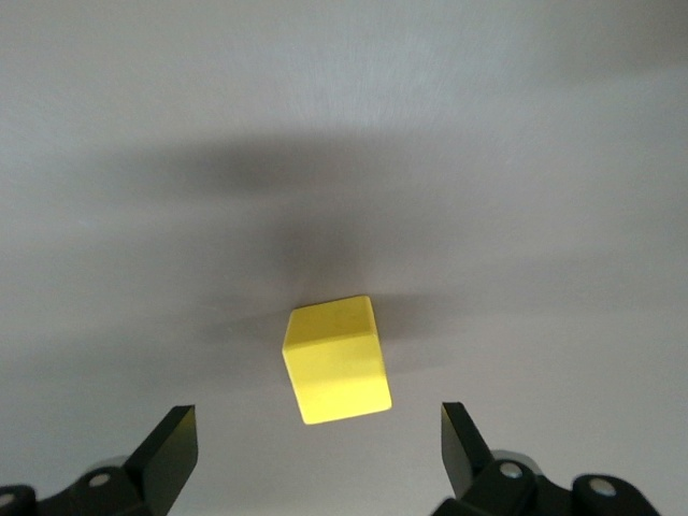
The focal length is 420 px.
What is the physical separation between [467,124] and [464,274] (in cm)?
8.9

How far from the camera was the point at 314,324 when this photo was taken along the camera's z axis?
235 millimetres

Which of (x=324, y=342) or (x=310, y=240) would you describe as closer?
(x=324, y=342)

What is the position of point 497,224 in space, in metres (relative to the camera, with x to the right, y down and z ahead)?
(0.090, -0.021, 0.249)

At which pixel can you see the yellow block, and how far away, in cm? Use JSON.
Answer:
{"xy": [335, 360], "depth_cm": 21.7}

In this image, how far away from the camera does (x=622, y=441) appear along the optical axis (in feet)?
0.978

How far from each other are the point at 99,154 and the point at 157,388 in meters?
0.153

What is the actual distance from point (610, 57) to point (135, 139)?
0.263 metres

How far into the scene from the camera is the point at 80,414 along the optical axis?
0.927ft

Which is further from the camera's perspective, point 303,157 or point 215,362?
point 215,362

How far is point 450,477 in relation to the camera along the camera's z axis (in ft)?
0.446

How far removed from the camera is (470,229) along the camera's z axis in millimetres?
249

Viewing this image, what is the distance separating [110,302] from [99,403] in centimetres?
7.7

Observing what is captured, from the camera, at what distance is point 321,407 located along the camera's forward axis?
0.742ft

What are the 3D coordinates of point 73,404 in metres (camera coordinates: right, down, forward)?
(-0.186, 0.099, 0.280)

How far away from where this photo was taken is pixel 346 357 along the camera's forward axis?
0.217m

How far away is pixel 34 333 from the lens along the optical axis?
0.264 m

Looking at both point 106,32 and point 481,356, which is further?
point 481,356
